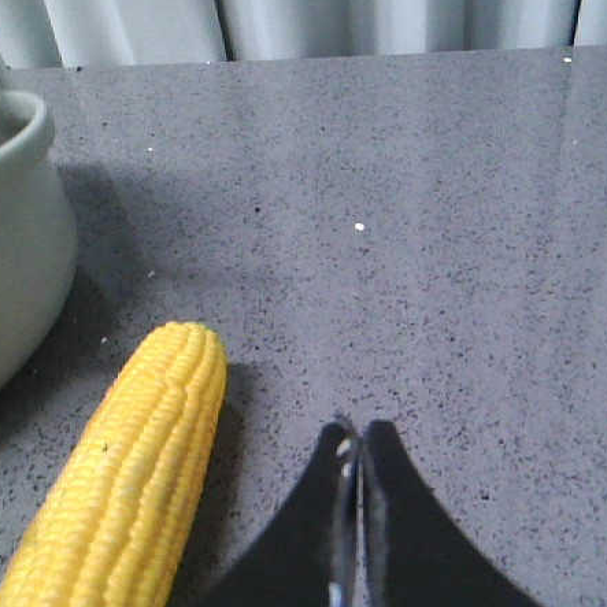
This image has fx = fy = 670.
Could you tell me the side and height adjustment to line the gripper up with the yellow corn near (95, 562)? left 0.076 m, then down 0.072 m
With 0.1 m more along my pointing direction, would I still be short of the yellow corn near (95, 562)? no
